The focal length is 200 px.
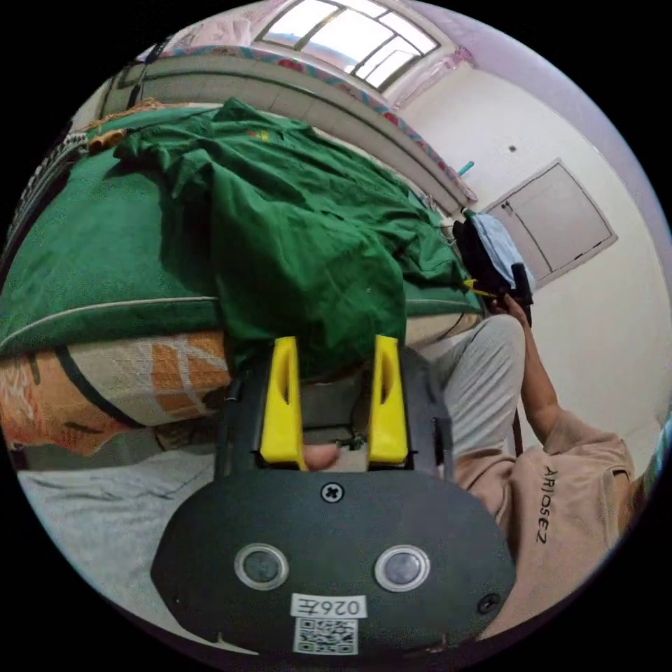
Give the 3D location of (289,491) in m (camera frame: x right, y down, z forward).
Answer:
(-0.014, 0.042, 0.046)

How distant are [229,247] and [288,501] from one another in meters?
0.156

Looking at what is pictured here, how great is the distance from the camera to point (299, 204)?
0.231 metres

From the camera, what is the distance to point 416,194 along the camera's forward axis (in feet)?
2.659

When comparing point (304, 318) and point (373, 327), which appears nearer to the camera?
point (304, 318)

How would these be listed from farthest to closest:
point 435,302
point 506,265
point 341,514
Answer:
point 506,265 → point 435,302 → point 341,514

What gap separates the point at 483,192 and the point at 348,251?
10.202 ft

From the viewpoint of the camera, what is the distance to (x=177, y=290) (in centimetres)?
12.5

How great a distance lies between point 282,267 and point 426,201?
3.788 feet

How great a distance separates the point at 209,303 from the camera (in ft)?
0.461

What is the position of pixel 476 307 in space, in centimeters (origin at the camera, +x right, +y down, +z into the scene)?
(49.4, -12.4, 60.2)

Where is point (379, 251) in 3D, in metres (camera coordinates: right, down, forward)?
(0.055, -0.124, 0.250)

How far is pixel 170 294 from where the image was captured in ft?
0.396

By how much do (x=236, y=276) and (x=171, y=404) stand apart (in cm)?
14.8

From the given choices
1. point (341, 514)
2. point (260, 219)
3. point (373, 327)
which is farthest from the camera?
point (373, 327)

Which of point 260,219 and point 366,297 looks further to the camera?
point 366,297

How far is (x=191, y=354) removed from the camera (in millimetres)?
141

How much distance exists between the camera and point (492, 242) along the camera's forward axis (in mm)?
596

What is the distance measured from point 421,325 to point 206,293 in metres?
0.358

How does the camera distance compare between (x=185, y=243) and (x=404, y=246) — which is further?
(x=404, y=246)

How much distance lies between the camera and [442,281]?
1.377 ft

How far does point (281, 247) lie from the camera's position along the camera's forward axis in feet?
0.479

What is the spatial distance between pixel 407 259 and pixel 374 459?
368 mm
